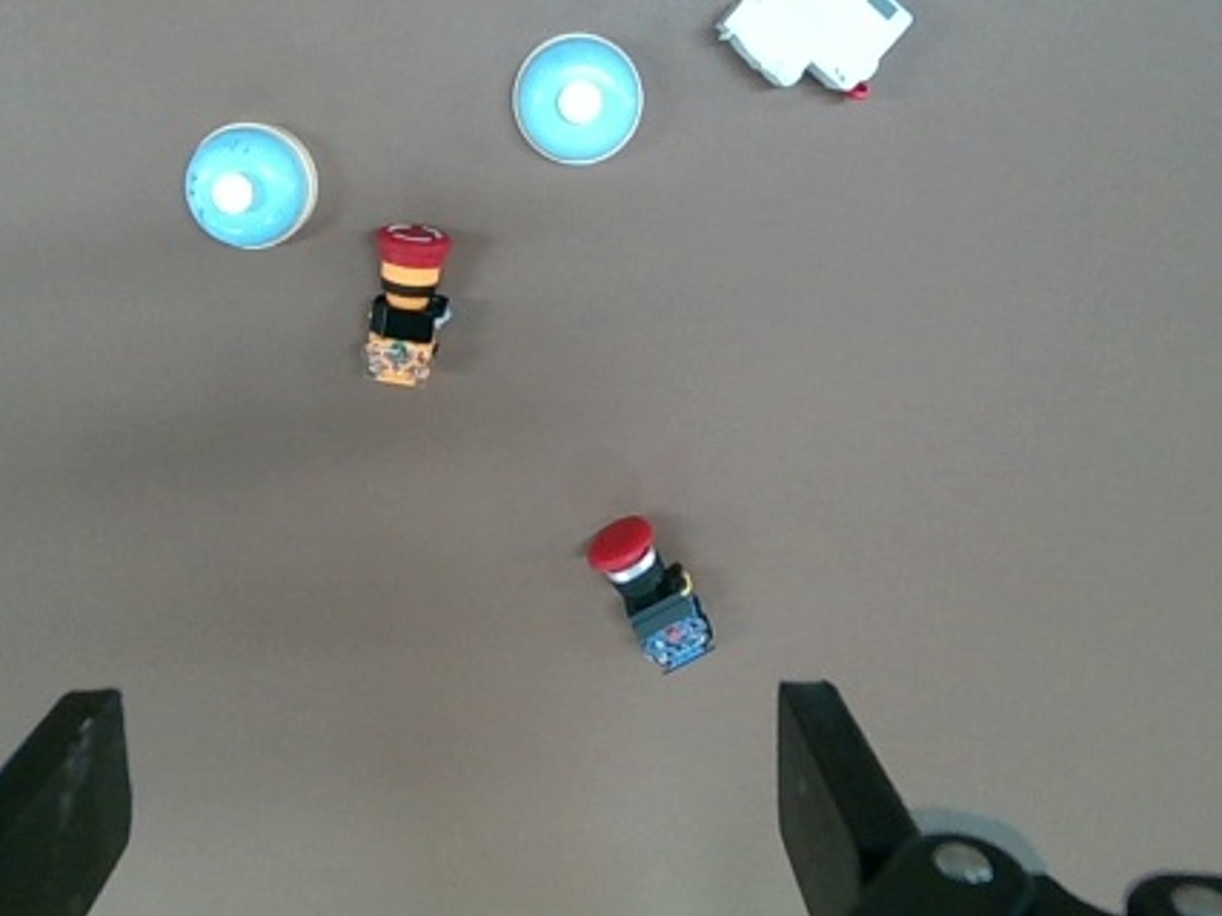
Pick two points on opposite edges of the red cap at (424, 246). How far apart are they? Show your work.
True size: about 3.5 cm
Opposite edges: (379, 246), (450, 246)
Apparent size = 450 - 379 = 71 px
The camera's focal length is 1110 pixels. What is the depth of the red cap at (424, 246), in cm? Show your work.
Distance from the camera = focal length * true size / apparent size = 1110 * 3.5 / 71 = 54.7 cm
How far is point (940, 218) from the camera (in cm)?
55.7
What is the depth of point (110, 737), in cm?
14.6
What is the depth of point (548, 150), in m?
0.539
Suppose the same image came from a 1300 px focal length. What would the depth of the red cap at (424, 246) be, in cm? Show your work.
Distance from the camera = focal length * true size / apparent size = 1300 * 3.5 / 71 = 64.1 cm
